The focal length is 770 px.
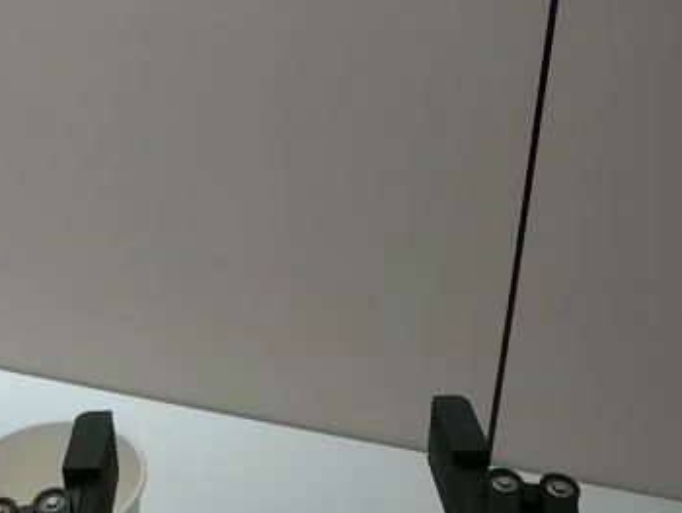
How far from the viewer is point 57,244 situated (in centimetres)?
60.1

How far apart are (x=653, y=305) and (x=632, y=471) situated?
13.1cm

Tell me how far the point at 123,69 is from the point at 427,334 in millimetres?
294

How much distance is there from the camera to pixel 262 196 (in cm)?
55.8

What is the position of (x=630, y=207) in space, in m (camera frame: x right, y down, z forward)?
(0.189, -0.033, 0.522)

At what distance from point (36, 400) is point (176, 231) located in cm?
18.0

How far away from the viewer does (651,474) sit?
588mm

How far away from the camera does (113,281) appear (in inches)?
23.78

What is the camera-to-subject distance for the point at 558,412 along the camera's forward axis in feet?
1.915

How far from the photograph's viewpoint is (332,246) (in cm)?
56.7

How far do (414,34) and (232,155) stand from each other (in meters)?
0.154

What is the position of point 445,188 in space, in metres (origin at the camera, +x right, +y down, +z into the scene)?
(0.071, -0.048, 0.535)

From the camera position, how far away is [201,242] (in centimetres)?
58.3

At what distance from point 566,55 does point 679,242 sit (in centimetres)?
14.7

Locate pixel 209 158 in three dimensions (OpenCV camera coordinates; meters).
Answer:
(-0.096, -0.072, 0.552)

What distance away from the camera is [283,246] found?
573mm

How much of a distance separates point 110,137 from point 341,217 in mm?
182

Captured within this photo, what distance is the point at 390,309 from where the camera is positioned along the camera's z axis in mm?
578
